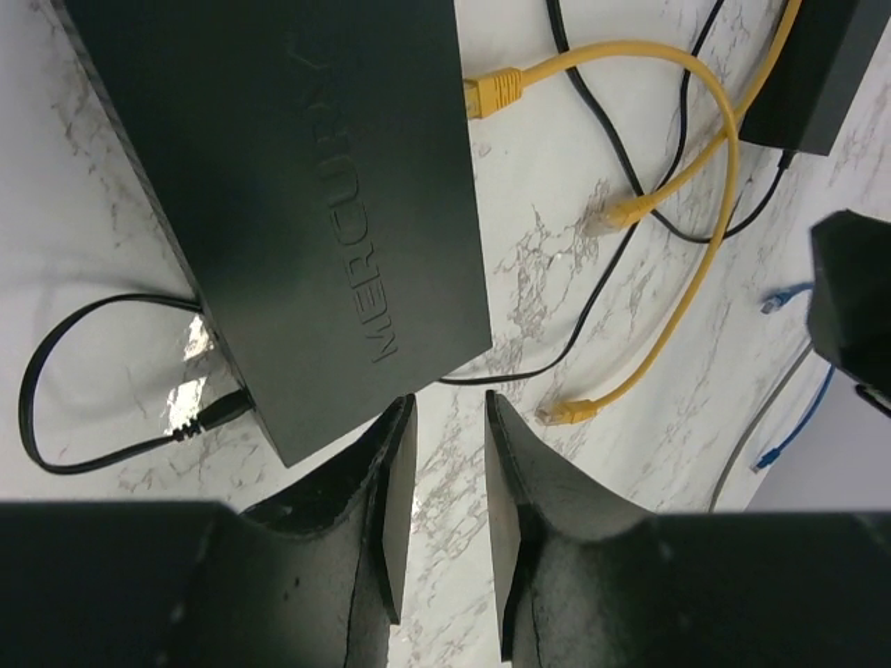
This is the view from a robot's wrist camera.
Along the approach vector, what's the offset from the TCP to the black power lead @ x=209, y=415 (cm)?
1.5 cm
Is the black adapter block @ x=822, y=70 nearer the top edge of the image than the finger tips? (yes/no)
yes
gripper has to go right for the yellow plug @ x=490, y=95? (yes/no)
yes
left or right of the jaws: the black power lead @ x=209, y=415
left
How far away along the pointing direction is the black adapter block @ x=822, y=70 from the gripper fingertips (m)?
0.231 m
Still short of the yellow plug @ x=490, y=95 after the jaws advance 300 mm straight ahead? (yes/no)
no
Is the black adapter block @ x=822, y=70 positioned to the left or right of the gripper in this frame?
right
